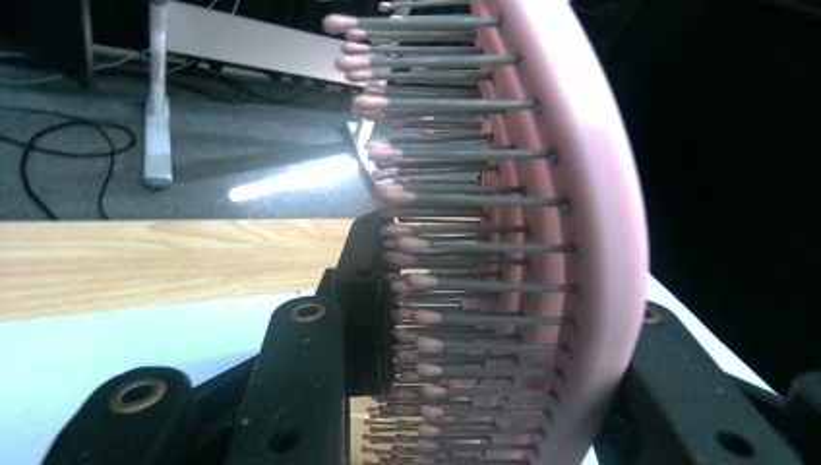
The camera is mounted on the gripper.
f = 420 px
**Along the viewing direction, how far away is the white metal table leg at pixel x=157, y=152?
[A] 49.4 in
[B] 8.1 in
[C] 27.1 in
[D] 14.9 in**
A

